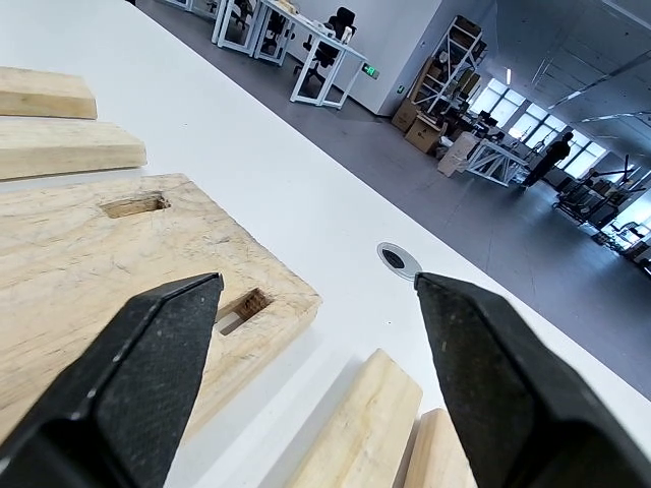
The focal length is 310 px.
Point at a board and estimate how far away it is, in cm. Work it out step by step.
Pixel: (356, 452)
Opposite edges: (332, 417), (401, 460)
Span in pixels = √((401 − 332)² + (460 − 417)²) = 81 px
Physical span ≈ 3.7 cm
Distance = focal length × physical span / span in pixels = 310 × 3.7 / 81 = 14.2 cm
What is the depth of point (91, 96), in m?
0.241
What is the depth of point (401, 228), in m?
0.401
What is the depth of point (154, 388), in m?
0.064
